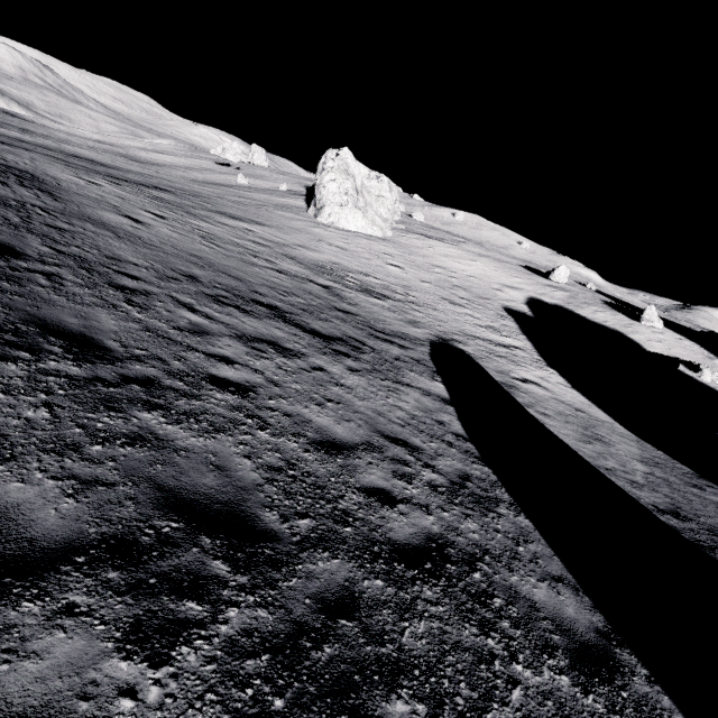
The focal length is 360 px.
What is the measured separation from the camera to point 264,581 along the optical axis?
3285mm

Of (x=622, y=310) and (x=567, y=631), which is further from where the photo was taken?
(x=622, y=310)

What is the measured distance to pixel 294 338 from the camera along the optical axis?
396 inches

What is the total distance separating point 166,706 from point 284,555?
4.88ft

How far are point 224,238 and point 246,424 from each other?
15.5 m

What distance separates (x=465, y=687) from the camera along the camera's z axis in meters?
3.15

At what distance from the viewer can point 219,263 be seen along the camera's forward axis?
45.8ft

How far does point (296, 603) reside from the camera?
10.6 ft

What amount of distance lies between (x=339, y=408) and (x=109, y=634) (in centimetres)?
516

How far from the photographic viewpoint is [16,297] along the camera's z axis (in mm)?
5891

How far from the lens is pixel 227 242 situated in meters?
17.6

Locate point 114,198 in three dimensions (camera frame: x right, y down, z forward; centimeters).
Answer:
(-1166, -769, 1716)

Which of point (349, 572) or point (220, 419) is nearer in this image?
point (349, 572)

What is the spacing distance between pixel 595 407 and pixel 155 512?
18.6m

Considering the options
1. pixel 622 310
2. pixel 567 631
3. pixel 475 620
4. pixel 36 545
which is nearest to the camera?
pixel 36 545

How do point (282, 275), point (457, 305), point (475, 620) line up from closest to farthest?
point (475, 620), point (282, 275), point (457, 305)

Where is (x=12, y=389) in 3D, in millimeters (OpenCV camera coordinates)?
(-3924, 350, 4070)

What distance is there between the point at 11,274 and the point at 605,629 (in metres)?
10.9

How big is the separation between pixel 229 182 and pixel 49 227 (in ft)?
168

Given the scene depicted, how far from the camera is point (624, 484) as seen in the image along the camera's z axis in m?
10.1

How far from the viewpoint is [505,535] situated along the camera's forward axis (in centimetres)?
564

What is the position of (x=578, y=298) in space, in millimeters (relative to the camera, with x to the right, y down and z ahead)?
(20447, -5596, 33469)

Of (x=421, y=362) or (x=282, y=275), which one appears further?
(x=282, y=275)
